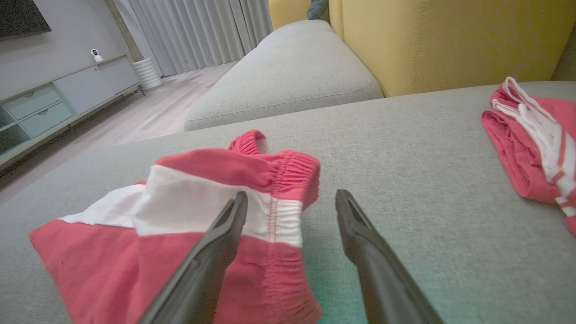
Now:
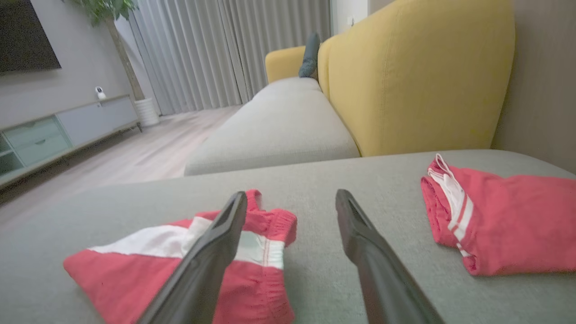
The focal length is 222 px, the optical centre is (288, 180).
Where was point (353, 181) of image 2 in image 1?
[386, 122]
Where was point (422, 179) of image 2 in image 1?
[484, 114]
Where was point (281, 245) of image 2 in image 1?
[296, 207]
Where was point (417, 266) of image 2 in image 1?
[499, 231]
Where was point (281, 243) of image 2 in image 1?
[296, 203]
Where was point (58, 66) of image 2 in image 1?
[48, 29]
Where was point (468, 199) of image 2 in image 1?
[566, 134]
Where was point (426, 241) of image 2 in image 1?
[505, 196]
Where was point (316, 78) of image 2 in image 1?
[327, 19]
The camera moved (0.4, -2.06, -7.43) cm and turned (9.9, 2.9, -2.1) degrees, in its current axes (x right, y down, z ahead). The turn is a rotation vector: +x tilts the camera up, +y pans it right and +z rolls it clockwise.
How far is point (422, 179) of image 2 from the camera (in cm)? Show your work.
Same point in image 1: (484, 114)
Lens distortion: too large to triangulate
Depth ≈ 33.2 cm
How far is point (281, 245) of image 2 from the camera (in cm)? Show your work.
Same point in image 1: (296, 207)
Lens distortion: small
Without the rotation = (296, 207) rotated by (-9.9, -2.9, 2.1) degrees = (283, 247)
Shift in x = 283 − 281 = 2 px, too small to triangulate
Depth ≈ 17.2 cm
